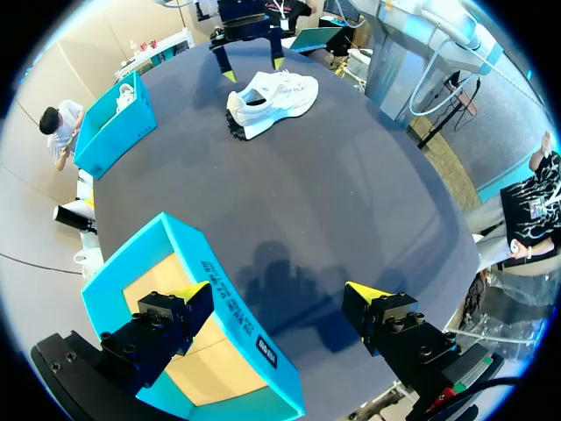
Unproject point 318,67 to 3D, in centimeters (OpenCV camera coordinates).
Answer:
(15.3, -56.3, 53.5)

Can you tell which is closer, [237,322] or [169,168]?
[237,322]

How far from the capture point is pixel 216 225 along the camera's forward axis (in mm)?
370

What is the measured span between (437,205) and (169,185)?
72.4 centimetres

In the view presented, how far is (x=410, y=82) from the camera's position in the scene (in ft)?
1.632

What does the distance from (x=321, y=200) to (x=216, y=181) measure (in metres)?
0.236

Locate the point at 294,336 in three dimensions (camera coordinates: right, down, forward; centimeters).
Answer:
(3.0, 23.9, 30.8)

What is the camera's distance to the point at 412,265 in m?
0.342

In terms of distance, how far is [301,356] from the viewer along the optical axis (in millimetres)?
294

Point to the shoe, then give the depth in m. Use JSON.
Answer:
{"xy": [273, 92], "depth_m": 0.358}

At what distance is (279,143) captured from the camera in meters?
0.425

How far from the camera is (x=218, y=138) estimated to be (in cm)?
43.4

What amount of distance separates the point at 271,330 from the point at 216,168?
0.370 m

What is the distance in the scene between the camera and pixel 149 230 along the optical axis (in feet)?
0.750

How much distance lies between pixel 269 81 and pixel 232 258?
1.376ft

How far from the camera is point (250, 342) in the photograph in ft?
0.706

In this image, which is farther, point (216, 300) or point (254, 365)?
point (216, 300)

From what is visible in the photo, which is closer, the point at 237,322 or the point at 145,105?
the point at 237,322
